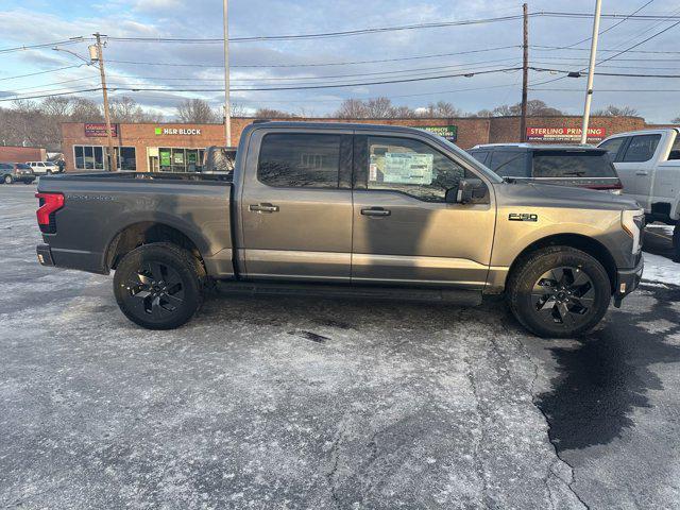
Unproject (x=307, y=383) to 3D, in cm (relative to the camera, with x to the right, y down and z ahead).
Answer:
(-25, 98, 341)

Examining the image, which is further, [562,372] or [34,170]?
[34,170]

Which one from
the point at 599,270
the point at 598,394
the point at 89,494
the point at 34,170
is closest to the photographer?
the point at 89,494

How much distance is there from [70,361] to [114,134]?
1706 inches

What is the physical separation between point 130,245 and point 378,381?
2936mm

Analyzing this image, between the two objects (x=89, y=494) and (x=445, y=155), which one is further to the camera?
(x=445, y=155)

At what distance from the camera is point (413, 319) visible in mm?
4805

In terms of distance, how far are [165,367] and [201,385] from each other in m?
0.49

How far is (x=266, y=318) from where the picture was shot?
4797 millimetres

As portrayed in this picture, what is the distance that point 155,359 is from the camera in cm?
378

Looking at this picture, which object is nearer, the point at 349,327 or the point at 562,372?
the point at 562,372

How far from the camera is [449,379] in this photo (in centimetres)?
349

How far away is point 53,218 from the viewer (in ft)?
14.3

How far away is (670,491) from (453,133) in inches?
1381

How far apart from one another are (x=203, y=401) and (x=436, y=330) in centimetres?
239

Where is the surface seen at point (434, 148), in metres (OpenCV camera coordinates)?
(0.87, -0.99, 4.10)

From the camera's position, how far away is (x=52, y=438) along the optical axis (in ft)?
8.86

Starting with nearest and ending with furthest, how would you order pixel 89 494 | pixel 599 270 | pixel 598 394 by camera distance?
pixel 89 494, pixel 598 394, pixel 599 270

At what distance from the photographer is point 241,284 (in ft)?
14.4

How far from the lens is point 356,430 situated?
9.21ft

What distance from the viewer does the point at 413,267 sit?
13.6 ft

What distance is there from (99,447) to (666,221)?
9223 millimetres

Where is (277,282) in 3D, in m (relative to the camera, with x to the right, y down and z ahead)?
(-0.61, 0.27, 4.36)
